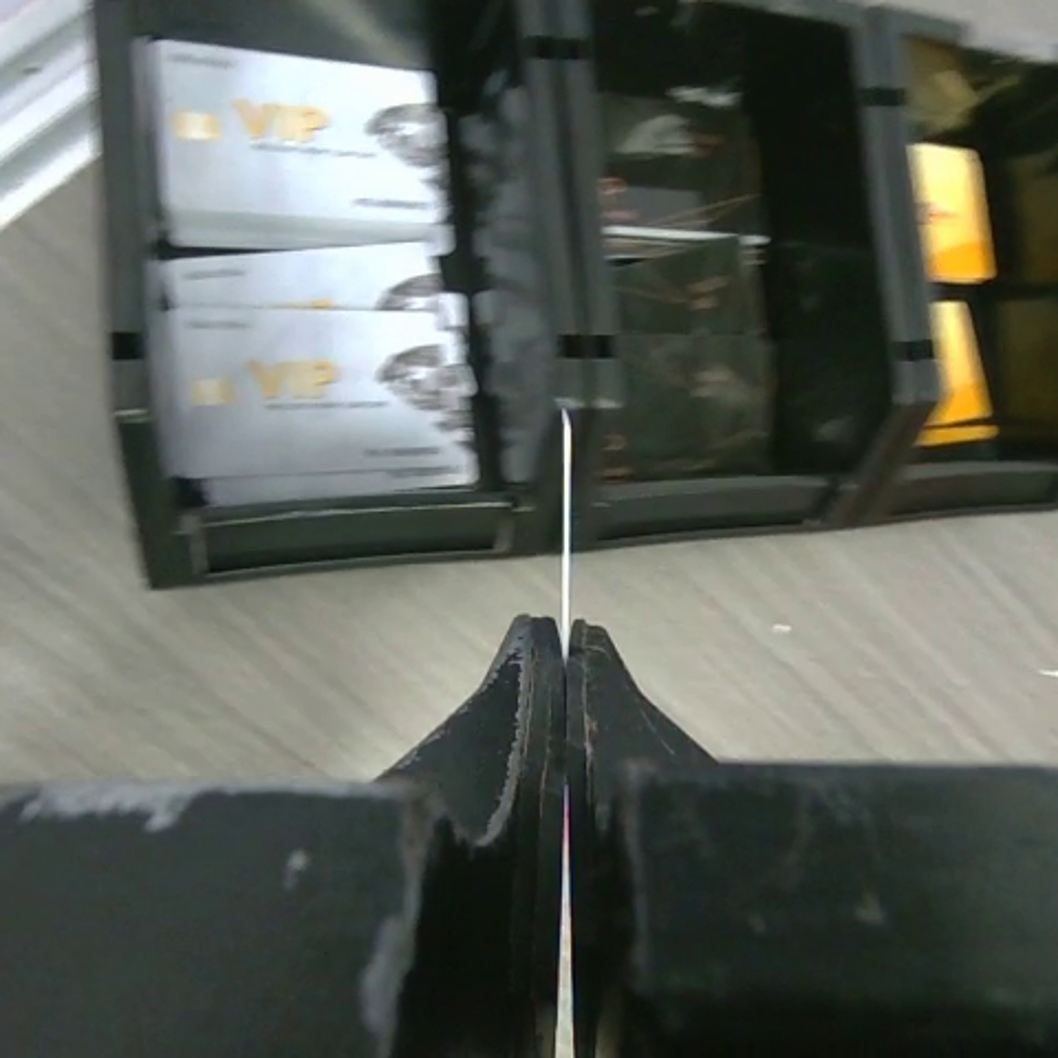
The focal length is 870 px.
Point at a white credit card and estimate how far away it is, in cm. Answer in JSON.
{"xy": [287, 153], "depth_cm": 27.2}
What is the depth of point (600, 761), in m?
0.08
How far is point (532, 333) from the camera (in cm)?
25.1
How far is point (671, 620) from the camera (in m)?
0.33
